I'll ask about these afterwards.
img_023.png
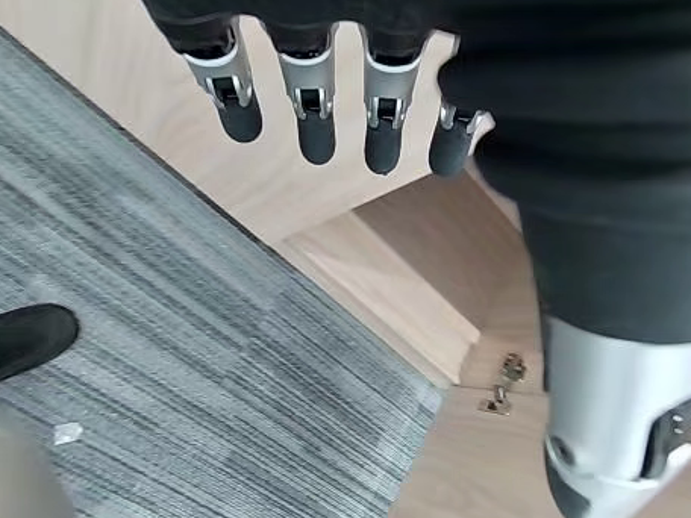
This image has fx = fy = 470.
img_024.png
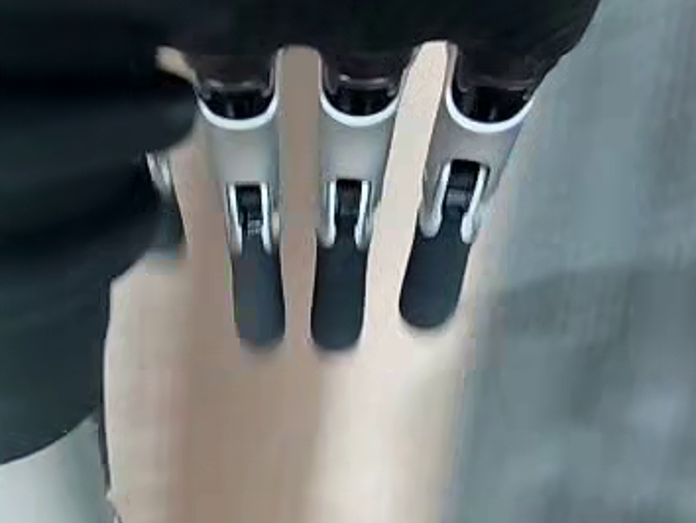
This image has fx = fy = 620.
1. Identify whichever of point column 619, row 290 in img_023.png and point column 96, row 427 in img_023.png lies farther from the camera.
Point column 96, row 427 in img_023.png.
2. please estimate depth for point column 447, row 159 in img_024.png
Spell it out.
Five inches.
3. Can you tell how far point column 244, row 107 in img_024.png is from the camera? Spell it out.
Five inches.
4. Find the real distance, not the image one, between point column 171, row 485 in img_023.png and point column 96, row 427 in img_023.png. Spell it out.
Five inches.
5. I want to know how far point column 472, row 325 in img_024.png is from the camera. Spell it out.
Twenty-six inches.
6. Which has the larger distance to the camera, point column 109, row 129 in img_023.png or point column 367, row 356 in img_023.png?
Point column 367, row 356 in img_023.png.
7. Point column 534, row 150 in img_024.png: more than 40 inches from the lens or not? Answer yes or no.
No.
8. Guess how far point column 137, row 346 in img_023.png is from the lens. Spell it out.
Twenty-three inches.
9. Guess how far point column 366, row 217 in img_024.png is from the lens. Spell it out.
Six inches.
